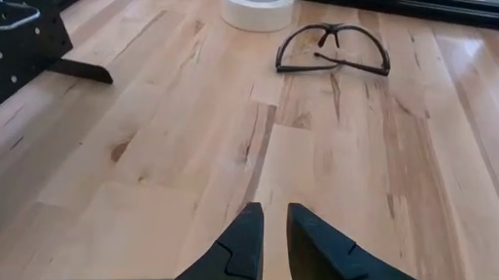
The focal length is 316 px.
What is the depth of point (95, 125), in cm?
31.9
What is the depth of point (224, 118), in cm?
34.0
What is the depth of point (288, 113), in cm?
35.4
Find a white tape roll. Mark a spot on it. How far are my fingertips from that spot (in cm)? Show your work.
Where the fingertips would meet: pixel (282, 220), depth ≈ 11.0 cm
White tape roll: pixel (258, 5), depth ≈ 45.5 cm
Ahead = object depth − fingertip depth = 45.5 − 11.0 = 34.5 cm
Right of the fingertips ≈ -0.3 cm
Down from the fingertips ≈ -25.2 cm
Total distance = √(ahead² + right² + down²) = √(34.5² + (-0.3)² + (-25.2)²) = 42.7 cm
